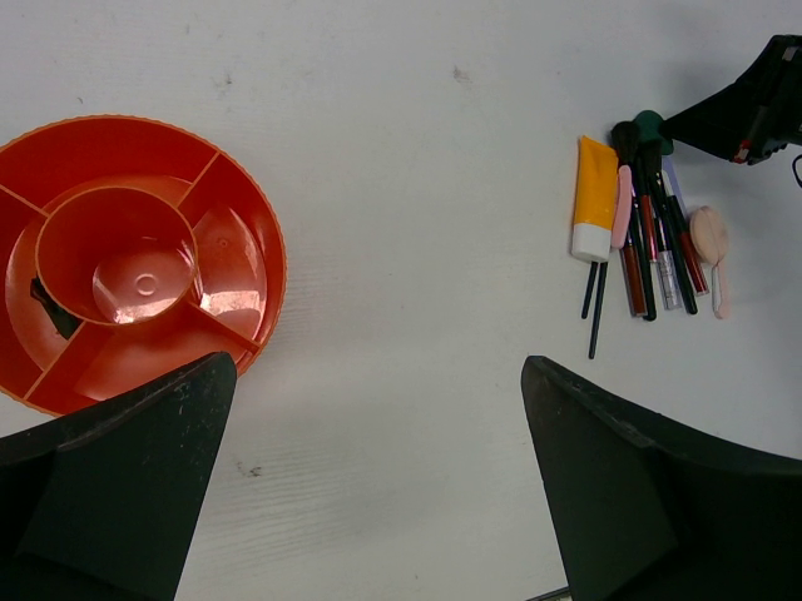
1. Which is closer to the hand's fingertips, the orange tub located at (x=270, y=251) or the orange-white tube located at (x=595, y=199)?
the orange tub
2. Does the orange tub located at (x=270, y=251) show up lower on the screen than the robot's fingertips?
no
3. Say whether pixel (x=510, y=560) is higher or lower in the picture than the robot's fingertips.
lower
